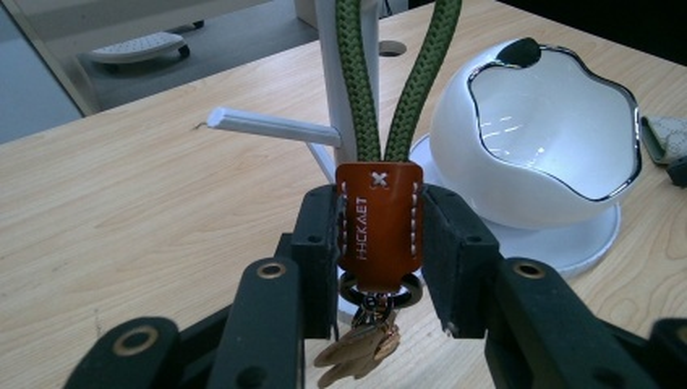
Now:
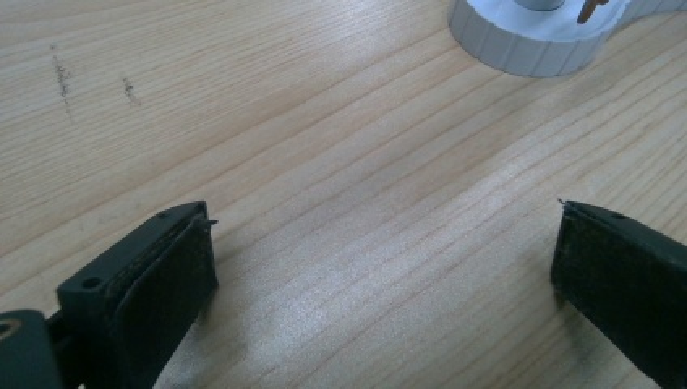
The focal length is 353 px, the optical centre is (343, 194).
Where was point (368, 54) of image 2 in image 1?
hidden
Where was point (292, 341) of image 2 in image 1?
out of view
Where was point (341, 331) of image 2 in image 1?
out of view
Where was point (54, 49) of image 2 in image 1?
[96, 312]
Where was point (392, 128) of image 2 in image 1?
hidden
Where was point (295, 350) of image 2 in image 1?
out of view
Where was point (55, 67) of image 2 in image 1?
[96, 325]
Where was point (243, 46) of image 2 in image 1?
[203, 307]
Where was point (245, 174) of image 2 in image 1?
out of view
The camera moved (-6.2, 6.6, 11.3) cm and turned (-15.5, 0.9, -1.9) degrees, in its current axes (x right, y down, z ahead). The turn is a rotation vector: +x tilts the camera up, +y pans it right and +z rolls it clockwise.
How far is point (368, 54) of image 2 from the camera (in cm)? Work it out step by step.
Same point in image 1: hidden, so can't triangulate
Estimated depth ≈ 13.5 cm
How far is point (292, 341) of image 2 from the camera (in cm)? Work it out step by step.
Same point in image 1: out of view, so can't triangulate
Estimated depth ≈ 8.9 cm
